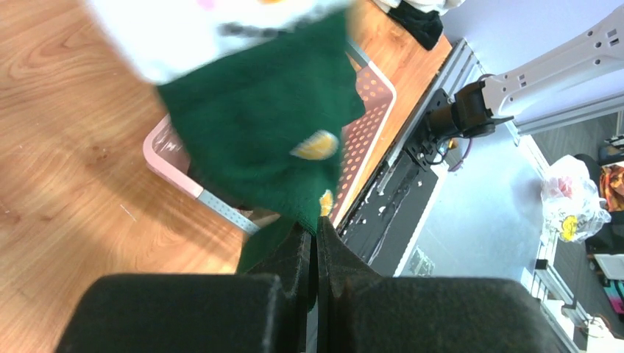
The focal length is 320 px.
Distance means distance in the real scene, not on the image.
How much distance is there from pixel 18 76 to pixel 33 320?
22.3 centimetres

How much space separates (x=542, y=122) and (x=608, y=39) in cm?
50.9

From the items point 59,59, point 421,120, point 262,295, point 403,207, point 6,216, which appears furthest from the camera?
point 421,120

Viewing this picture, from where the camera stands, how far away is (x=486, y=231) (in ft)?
2.247

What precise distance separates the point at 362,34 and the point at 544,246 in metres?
0.711

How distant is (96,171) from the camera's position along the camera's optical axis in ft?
1.039

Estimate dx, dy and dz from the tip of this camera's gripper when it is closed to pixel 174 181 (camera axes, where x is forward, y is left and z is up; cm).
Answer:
(12.8, 12.4, 1.7)

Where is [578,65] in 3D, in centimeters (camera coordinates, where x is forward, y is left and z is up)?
(39.5, -32.8, 14.4)

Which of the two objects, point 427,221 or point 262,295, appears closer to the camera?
point 262,295

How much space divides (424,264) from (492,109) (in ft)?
0.914

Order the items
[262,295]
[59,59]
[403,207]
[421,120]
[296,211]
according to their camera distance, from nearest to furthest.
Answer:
1. [262,295]
2. [296,211]
3. [59,59]
4. [403,207]
5. [421,120]

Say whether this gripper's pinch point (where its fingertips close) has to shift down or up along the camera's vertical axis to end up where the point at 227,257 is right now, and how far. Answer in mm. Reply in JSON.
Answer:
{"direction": "down", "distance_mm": 73}

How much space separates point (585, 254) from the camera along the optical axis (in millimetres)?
3081

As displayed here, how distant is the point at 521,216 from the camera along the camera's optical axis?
0.784 meters

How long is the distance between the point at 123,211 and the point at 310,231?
0.286m

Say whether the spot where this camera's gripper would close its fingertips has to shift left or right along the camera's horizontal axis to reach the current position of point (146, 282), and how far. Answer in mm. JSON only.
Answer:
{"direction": "left", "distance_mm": 18}

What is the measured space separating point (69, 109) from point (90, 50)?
70 mm

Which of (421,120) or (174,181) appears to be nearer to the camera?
(174,181)

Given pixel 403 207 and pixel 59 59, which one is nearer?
pixel 59 59

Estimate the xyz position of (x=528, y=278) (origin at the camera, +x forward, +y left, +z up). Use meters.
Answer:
(0.751, -0.505, -0.236)

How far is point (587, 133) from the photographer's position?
11.681 ft

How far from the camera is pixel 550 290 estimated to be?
79.3 centimetres

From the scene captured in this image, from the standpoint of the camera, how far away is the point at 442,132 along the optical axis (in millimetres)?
596

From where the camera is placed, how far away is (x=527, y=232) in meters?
0.789

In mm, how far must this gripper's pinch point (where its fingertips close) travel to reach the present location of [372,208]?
377

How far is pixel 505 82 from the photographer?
18.64 inches

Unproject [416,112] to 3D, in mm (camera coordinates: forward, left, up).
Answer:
(622, -195, 133)
